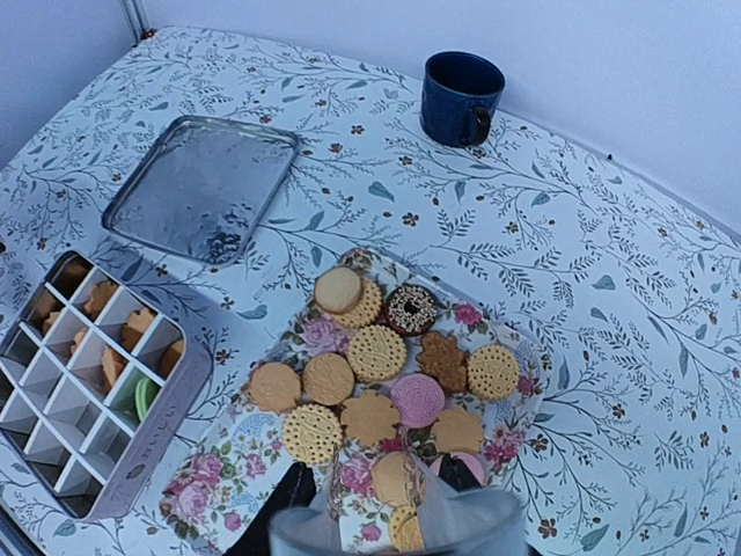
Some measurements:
### Is the floral tray at [229, 474] closer to the image's right edge than to its left edge?
No

### Measuring the dark blue mug's sideways offset from the gripper along the camera's left-to-right axis, is it positive or negative?
Positive

### When packing items in order from the camera's right side to its left side, would the gripper be packed after the dark blue mug?
Yes

